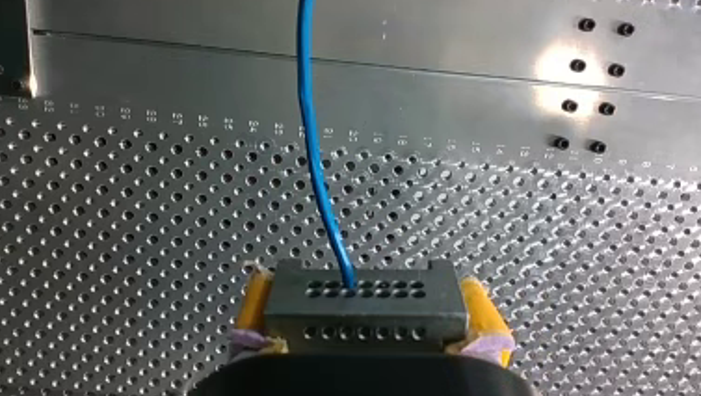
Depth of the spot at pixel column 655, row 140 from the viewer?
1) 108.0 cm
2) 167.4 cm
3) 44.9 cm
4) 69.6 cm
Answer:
3
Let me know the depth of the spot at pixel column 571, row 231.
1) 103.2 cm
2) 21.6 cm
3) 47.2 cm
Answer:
3
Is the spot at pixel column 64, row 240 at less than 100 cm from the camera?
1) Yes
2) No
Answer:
1
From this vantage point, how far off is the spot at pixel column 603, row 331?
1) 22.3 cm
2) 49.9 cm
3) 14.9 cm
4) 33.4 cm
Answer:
2
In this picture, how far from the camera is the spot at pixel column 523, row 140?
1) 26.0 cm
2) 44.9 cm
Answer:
2
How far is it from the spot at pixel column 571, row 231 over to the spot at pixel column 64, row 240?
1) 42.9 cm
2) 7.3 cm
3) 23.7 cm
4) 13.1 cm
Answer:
1
